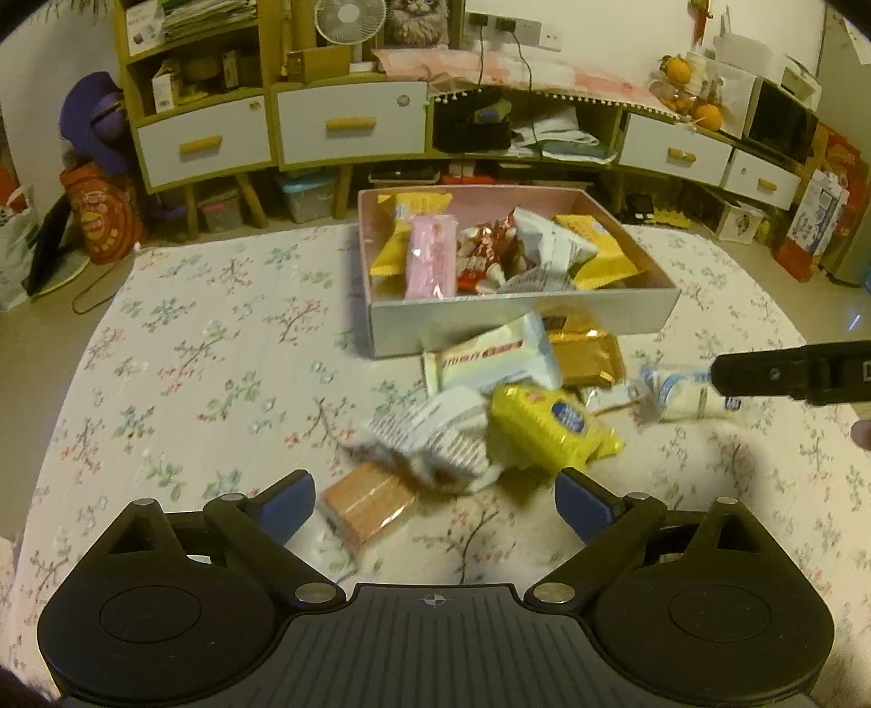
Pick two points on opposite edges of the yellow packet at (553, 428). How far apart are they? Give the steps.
Real span ~ 5.7 cm
Opposite edges: (504, 385), (588, 460)
Span in pixels = sqrt((588 - 504)**2 + (460 - 385)**2) = 113 px
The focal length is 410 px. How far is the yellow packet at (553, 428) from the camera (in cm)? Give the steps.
Distance from the camera = focal length * real span / span in pixels = 410 * 5.7 / 113 = 20.7 cm
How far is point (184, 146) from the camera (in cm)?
76.3
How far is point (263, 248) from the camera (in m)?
0.38
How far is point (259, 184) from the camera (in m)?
0.97
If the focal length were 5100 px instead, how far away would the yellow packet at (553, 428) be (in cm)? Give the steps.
Distance from the camera = focal length * real span / span in pixels = 5100 * 5.7 / 113 = 257.3 cm
